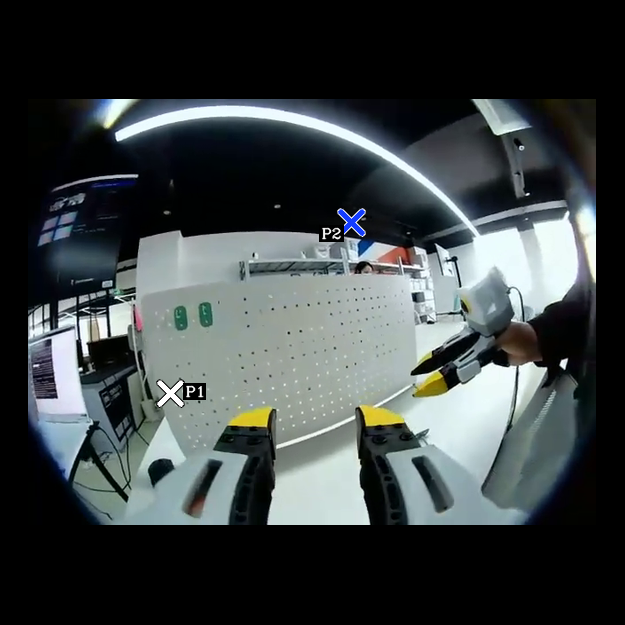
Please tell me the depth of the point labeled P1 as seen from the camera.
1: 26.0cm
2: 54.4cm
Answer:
1: 26.0cm
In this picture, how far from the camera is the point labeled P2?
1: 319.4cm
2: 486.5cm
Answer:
1: 319.4cm
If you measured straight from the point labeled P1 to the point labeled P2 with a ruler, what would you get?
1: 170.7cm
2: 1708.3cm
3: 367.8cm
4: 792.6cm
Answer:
3: 367.8cm
